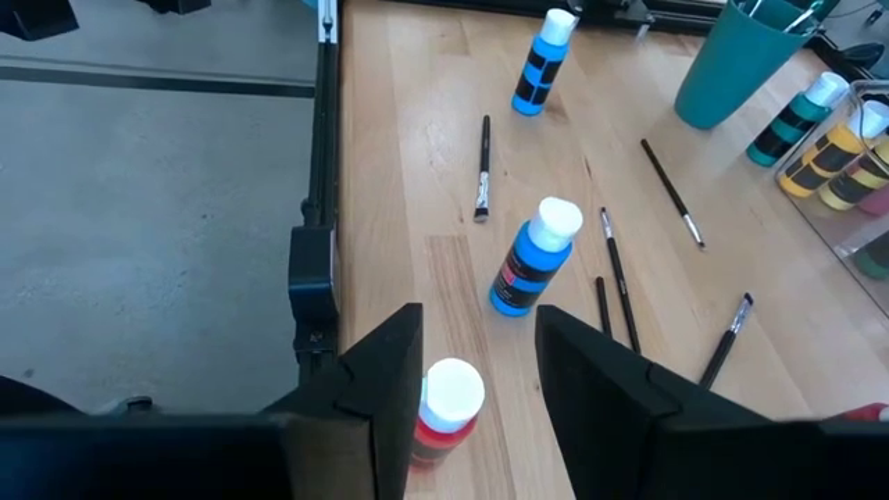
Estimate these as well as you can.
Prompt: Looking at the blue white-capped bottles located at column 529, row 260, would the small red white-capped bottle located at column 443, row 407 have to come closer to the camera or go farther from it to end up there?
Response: farther

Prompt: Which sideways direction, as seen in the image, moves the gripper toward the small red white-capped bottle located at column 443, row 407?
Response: left

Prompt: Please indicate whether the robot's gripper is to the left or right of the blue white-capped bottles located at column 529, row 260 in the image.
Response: left

